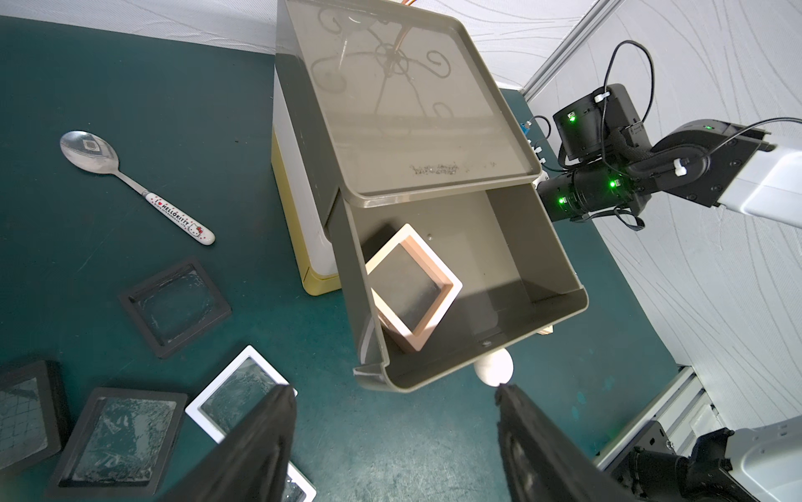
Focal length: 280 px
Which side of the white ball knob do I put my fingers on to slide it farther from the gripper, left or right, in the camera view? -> left
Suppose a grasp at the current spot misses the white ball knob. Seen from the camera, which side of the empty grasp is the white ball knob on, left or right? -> right
